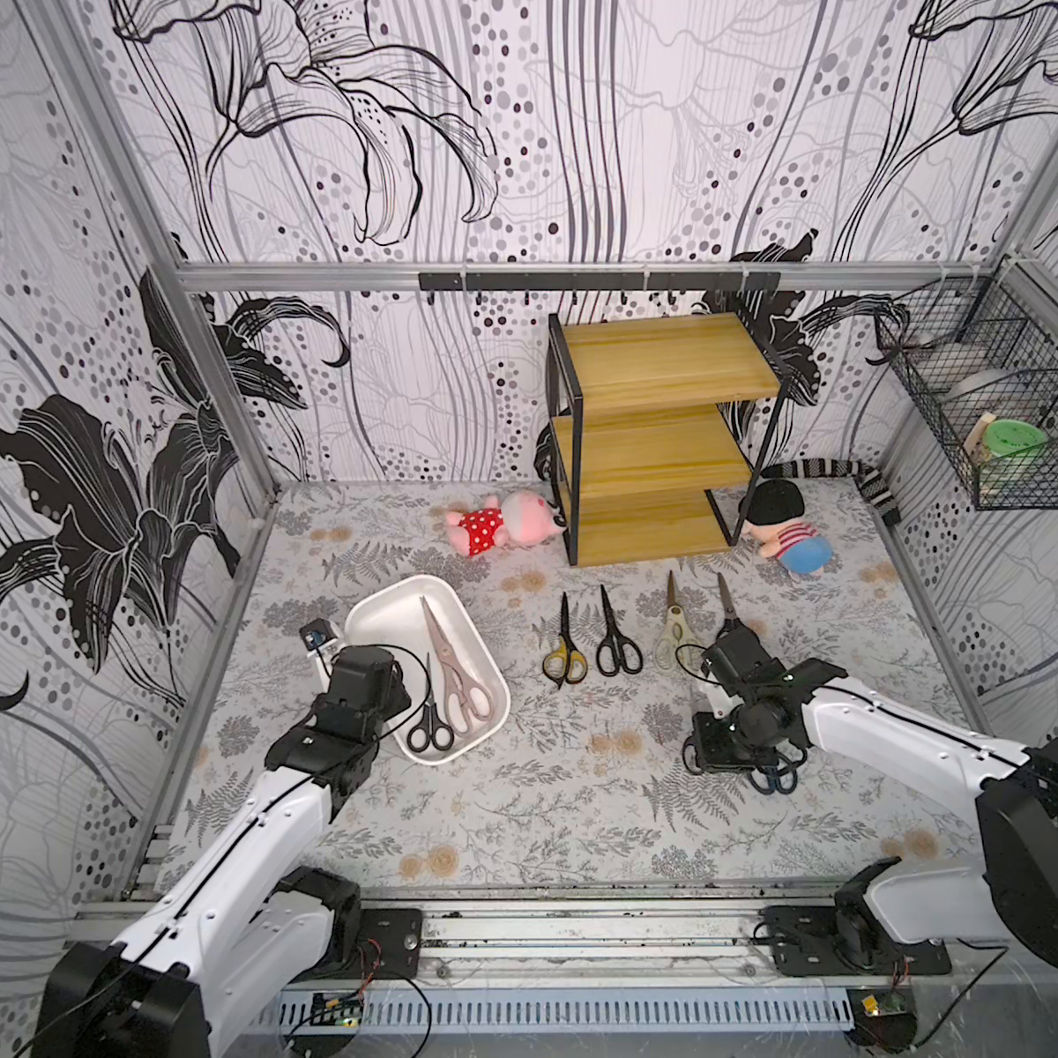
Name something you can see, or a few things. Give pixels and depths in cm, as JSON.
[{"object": "all black scissors", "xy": [617, 651], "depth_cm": 100.1}, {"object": "yellow handled scissors", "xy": [568, 665], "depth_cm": 98.0}, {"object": "striped black white plush tail", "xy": [875, 485], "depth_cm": 122.8}, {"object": "black hook rail", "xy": [427, 282], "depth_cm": 92.5}, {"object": "wooden shelf black frame", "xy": [660, 428], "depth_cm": 109.3}, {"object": "green lid in basket", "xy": [1002, 437], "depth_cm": 81.2}]
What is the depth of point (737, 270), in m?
0.94
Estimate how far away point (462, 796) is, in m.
0.87
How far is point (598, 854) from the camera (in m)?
0.82
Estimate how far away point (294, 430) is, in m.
1.18
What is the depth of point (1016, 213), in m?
0.88
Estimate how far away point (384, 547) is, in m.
1.15
